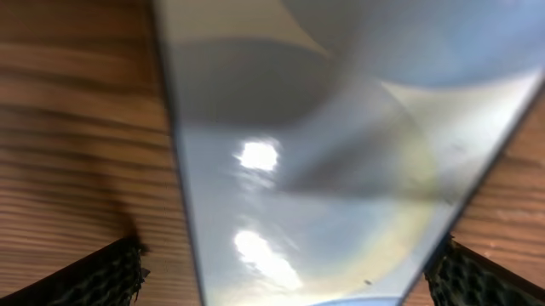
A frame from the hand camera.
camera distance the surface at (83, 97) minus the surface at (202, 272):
-41 mm.
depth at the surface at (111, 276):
78 mm.
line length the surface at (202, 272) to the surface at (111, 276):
35 mm.
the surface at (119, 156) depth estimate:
74 mm.
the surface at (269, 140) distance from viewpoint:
72 mm.
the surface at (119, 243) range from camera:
84 mm.
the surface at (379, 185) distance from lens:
80 mm.
